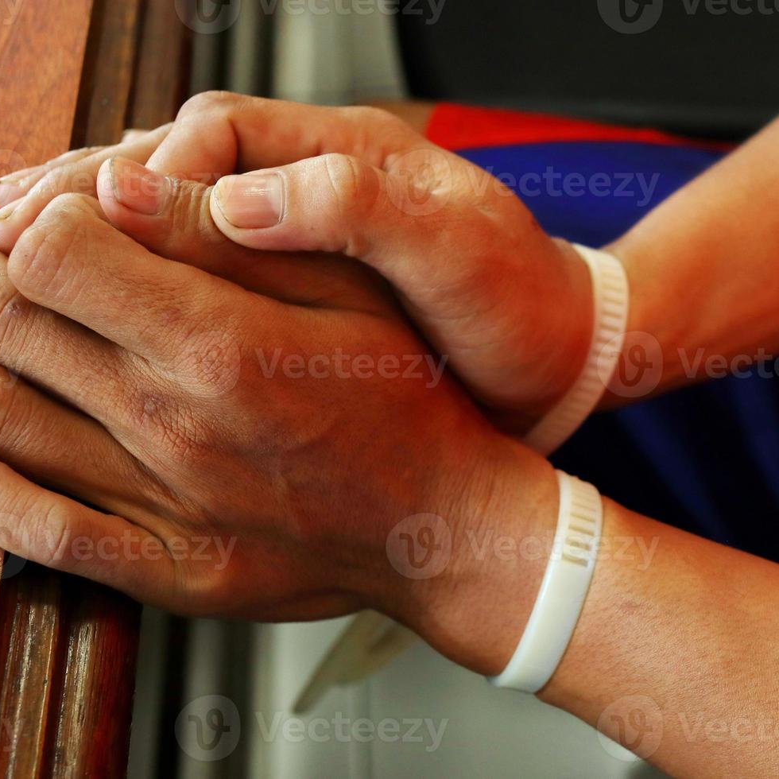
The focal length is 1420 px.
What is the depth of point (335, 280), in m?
0.380
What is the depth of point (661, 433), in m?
0.508
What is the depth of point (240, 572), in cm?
38.0
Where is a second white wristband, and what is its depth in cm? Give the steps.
Position in the image: (557, 587)
Edges: (527, 691), (591, 485)
Span in pixels = sqrt((591 - 527)^2 + (691 - 485)^2) = 216 px
Real span ≈ 6.0 cm
Distance = focal length * real span / span in pixels = 1420 * 6.0 / 216 = 39.4 cm
